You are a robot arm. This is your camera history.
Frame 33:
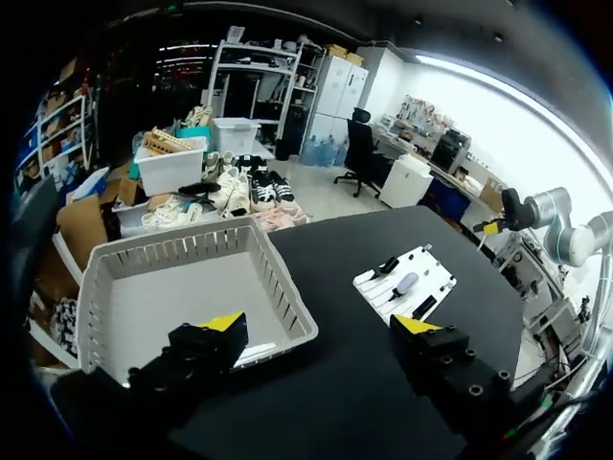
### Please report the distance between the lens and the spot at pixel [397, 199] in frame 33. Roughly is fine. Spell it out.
Two hundred forty-two centimetres.

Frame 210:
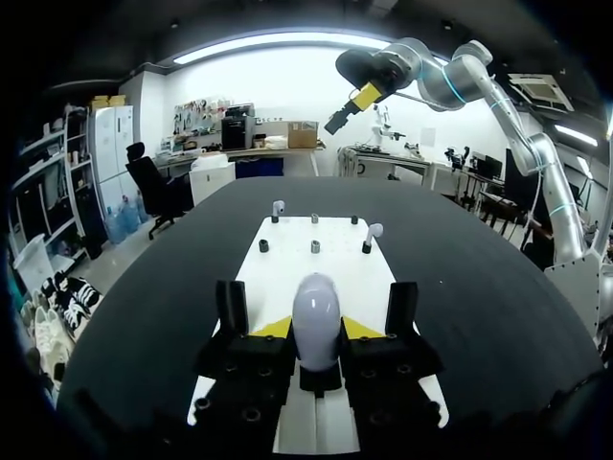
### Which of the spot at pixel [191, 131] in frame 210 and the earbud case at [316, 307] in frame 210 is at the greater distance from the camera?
The spot at pixel [191, 131] in frame 210.

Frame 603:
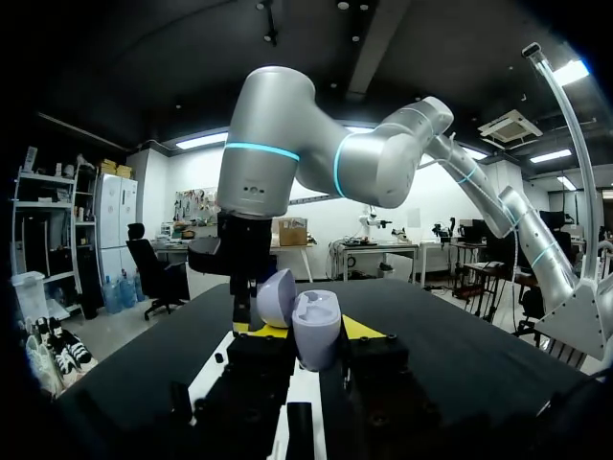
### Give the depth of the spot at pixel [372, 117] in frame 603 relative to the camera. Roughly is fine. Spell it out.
Two hundred seventy-eight centimetres.

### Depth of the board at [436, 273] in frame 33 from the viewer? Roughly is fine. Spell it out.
Forty-eight centimetres.

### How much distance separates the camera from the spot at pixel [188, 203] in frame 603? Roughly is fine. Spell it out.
Three hundred one centimetres.

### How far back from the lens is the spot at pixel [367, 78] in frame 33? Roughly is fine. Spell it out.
Two hundred seventy-four centimetres.

